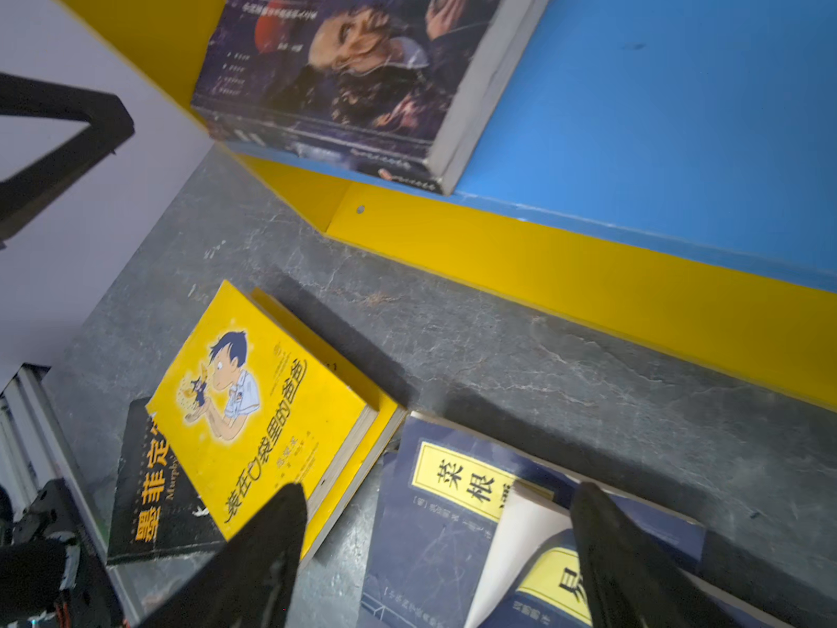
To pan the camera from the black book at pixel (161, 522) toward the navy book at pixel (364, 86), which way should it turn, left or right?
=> right
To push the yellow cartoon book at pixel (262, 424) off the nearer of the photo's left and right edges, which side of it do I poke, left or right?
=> right
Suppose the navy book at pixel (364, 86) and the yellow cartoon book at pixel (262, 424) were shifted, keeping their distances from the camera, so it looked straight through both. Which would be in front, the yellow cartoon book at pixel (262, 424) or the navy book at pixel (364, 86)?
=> the navy book
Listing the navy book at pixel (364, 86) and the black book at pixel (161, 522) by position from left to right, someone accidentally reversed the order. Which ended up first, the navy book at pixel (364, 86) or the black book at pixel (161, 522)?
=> the navy book
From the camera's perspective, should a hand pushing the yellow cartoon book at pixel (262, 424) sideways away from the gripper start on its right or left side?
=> right
